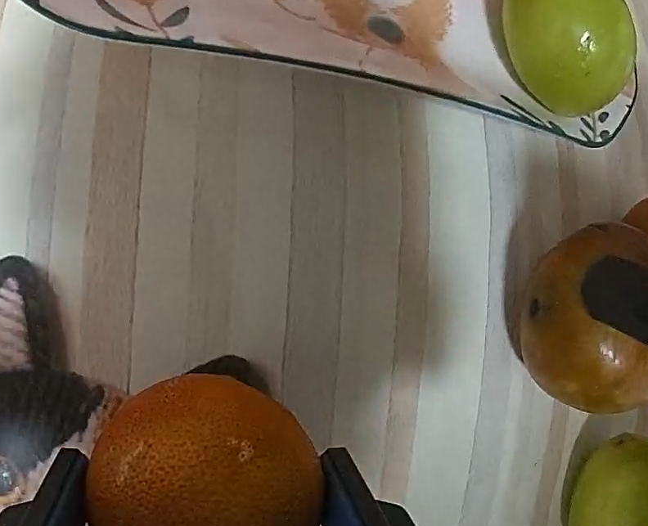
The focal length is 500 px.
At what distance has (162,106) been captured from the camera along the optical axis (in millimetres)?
134

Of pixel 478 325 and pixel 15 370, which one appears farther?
pixel 478 325

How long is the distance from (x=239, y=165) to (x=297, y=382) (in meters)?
0.066

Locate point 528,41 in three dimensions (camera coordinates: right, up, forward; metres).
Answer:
(0.075, 0.077, 0.154)

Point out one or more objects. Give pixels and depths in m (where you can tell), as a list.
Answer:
- green fruit (621, 502)
- dark apple (564, 360): 0.141 m

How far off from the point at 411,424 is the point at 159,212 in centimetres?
10.5

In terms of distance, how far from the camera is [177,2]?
0.128m

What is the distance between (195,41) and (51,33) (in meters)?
0.051

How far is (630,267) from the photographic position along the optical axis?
0.410ft

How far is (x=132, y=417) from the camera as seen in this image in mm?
93

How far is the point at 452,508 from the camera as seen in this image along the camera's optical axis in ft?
0.552

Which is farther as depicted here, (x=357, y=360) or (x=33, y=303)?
(x=357, y=360)

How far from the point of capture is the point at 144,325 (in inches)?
5.06

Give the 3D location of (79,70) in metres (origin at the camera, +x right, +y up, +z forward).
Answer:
(-0.066, 0.058, 0.125)

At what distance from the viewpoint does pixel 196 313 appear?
0.441 feet

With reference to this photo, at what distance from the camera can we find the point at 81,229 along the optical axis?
123 millimetres

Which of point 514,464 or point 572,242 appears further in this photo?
point 514,464

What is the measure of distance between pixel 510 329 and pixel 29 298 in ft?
0.537
